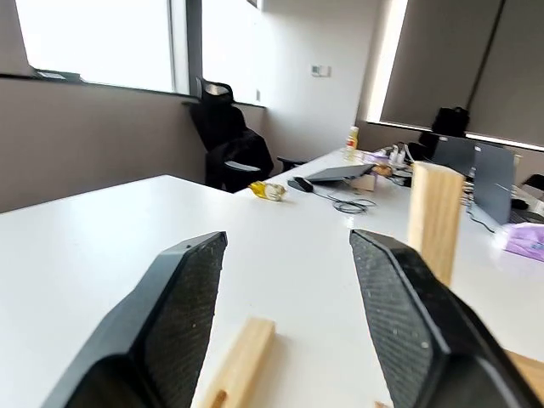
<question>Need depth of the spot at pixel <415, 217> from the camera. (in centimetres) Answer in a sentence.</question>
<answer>The spot at pixel <415, 217> appears at a camera distance of 15 cm.</answer>
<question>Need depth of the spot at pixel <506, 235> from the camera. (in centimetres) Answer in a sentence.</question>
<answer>The spot at pixel <506, 235> appears at a camera distance of 66 cm.</answer>
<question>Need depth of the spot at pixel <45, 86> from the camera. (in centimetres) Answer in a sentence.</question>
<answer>The spot at pixel <45, 86> appears at a camera distance of 93 cm.</answer>
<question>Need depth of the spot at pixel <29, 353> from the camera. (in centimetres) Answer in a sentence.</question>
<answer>The spot at pixel <29, 353> appears at a camera distance of 24 cm.</answer>
